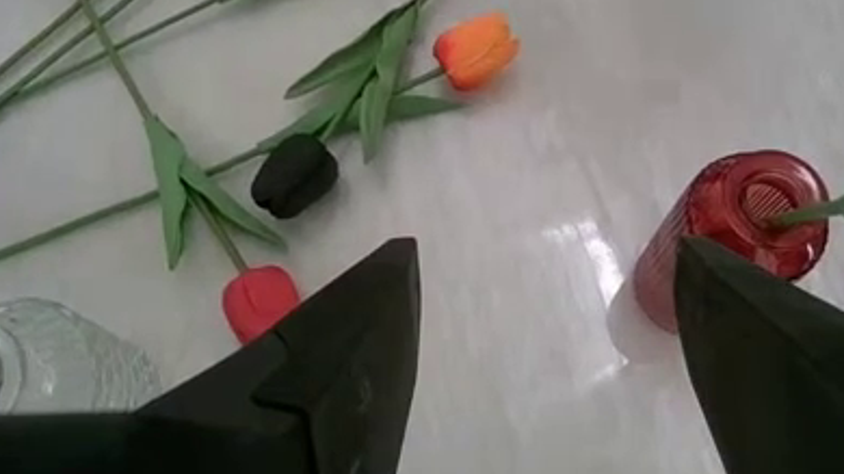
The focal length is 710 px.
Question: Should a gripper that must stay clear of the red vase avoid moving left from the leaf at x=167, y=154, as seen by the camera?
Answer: no

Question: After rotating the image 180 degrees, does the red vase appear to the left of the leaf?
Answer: yes

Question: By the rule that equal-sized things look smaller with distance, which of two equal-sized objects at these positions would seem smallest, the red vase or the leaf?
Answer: the leaf

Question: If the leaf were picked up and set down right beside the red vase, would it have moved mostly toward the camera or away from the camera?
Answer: toward the camera

